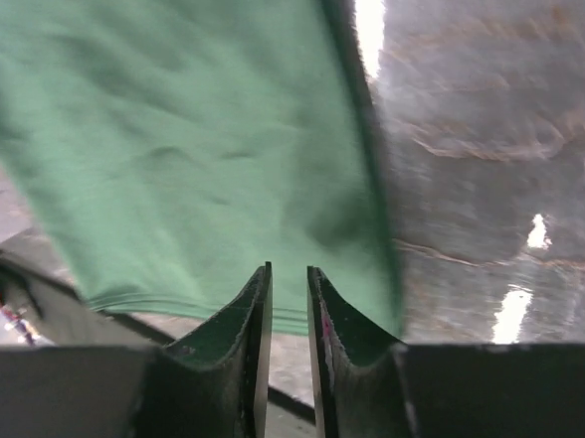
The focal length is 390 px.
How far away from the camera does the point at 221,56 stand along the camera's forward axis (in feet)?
0.465

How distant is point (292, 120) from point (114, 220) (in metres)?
0.152

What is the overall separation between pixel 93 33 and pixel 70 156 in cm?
8.5

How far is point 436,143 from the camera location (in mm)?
118

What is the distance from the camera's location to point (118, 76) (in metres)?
0.174

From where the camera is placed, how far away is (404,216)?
13.6 centimetres

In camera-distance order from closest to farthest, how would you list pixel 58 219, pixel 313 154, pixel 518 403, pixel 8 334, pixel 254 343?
pixel 518 403 → pixel 254 343 → pixel 313 154 → pixel 58 219 → pixel 8 334

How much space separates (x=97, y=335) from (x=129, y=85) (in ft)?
0.938

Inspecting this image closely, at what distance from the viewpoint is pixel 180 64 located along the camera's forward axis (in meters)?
0.153

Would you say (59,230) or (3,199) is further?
(3,199)

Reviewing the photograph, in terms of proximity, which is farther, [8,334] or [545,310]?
[8,334]

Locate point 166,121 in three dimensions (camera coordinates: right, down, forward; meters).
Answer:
(-0.056, -0.044, 0.174)

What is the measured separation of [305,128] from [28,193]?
0.226m

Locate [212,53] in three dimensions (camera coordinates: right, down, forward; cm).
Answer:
(-2.9, -6.1, 14.3)

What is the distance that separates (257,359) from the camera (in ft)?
0.255

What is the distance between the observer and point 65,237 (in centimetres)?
27.5

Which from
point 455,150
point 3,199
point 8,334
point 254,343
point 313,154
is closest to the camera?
point 254,343

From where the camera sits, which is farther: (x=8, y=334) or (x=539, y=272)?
(x=8, y=334)

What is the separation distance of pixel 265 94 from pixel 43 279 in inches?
13.51

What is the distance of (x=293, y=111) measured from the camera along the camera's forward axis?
138mm

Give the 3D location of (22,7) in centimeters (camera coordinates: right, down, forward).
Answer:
(-12.8, -10.0, 18.4)

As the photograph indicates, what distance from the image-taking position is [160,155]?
18.7cm

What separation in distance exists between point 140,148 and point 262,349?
0.460 feet
